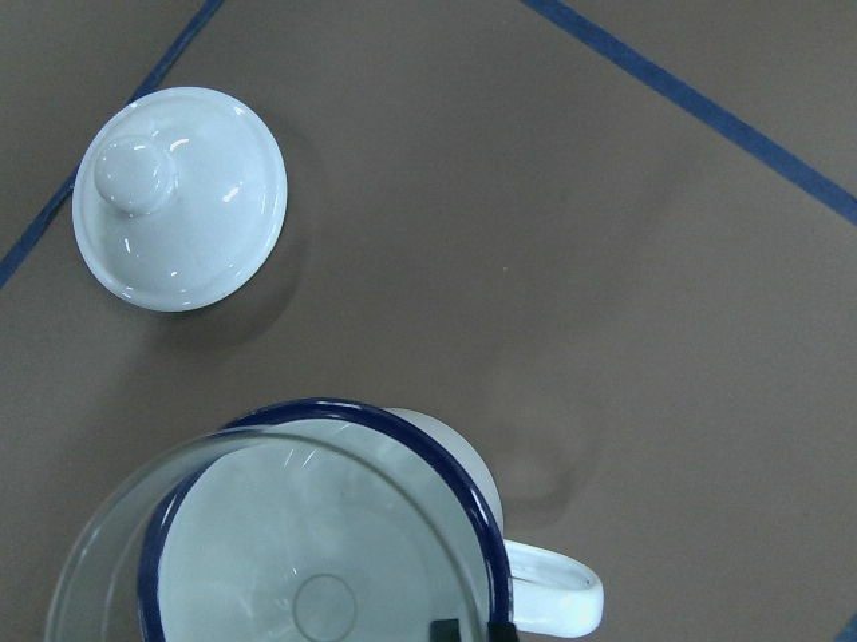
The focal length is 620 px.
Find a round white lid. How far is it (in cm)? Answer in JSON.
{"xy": [180, 199], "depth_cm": 27.1}
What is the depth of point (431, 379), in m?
0.276
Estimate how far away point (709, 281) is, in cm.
26.1
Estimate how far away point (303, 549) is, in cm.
20.2
